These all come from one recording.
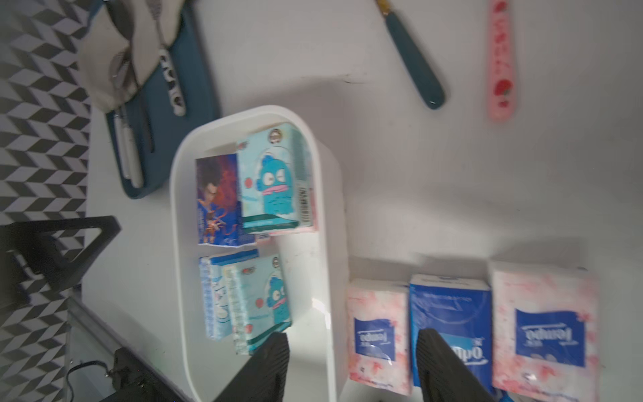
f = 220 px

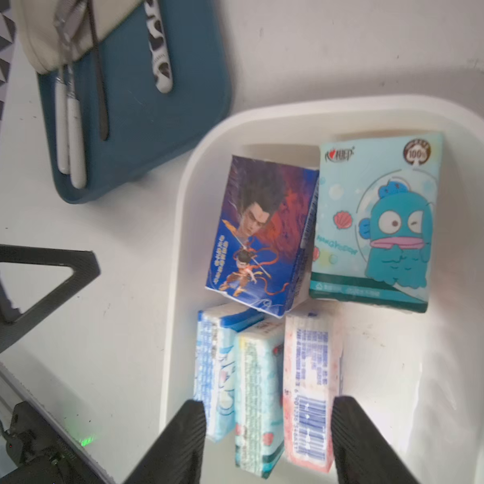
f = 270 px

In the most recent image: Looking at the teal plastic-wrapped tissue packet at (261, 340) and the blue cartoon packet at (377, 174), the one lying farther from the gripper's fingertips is the blue cartoon packet.
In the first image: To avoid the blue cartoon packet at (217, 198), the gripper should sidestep right.
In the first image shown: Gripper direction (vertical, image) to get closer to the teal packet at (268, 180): up.
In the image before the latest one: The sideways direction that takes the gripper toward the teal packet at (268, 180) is left.
